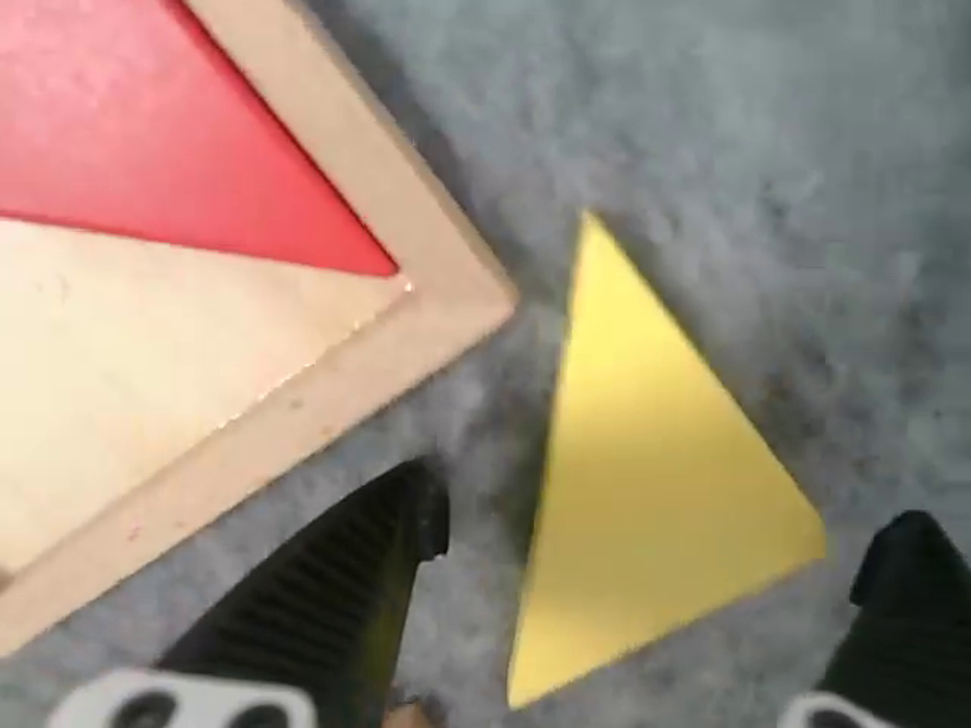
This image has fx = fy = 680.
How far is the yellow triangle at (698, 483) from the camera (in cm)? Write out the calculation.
Actual size ≈ 4.2 cm
Edges: (546, 459), (807, 501)
Apparent size = √((807 - 546)² + (501 - 459)²) = 264 px
Depth = focal length × actual size / apparent size = 680 × 4.2 / 264 = 10.8 cm
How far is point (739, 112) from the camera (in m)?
0.09
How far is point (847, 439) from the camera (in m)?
0.11
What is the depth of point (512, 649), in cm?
13.3
